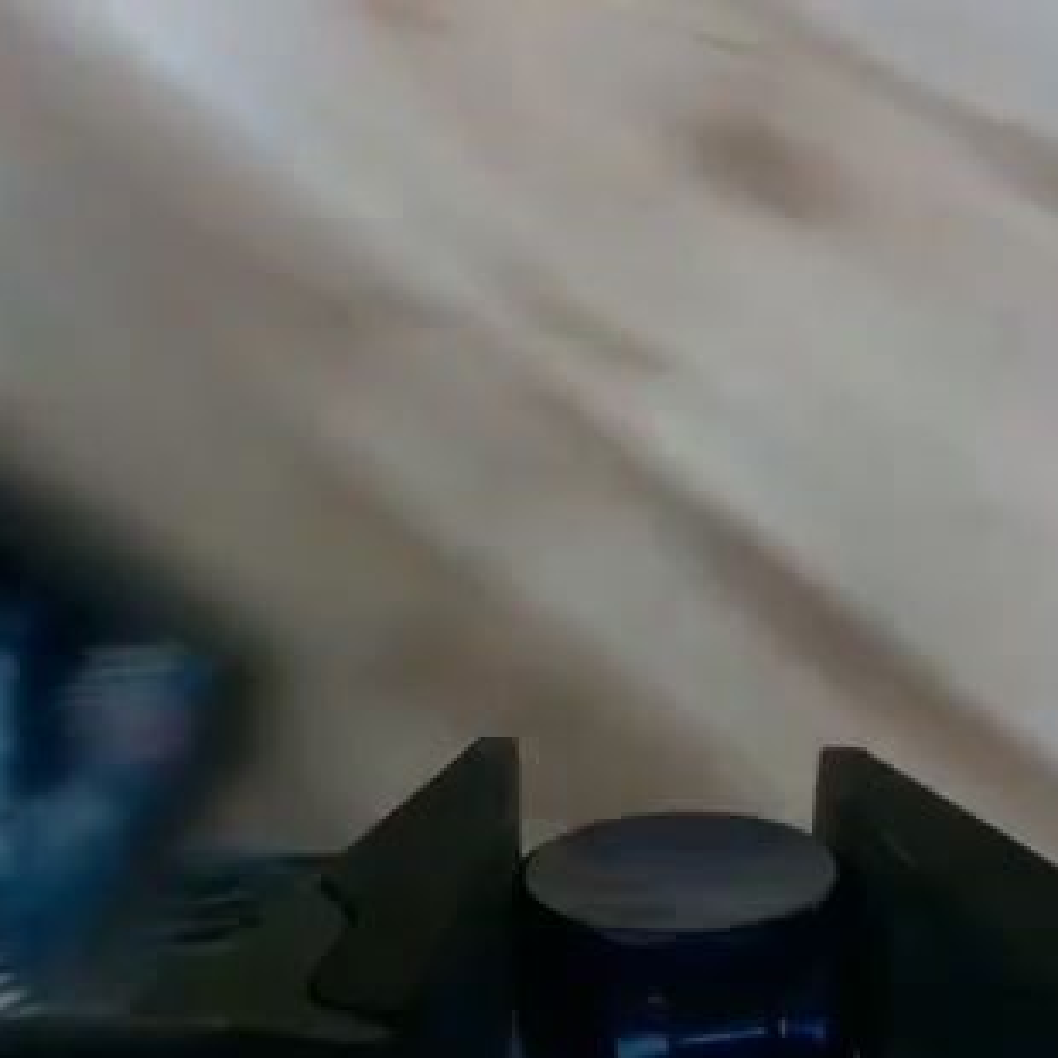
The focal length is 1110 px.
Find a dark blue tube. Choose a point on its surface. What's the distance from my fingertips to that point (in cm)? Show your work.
Where the fingertips would meet: at (676, 816), depth ≈ 11.0 cm
Dark blue tube: at (667, 1022), depth ≈ 8.1 cm
Forward = object depth − fingertip depth = 8.1 − 11.0 = -2.9 cm
Right of the fingertips ≈ -0.3 cm
Down from the fingertips ≈ 1.0 cm
Straight-line distance = √(forward² + right² + down²) = √((-2.9)² + (-0.3)² + 1.0²) = 3.1 cm
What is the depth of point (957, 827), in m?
0.084
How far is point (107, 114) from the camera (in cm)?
29.1
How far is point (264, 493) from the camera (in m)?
0.281
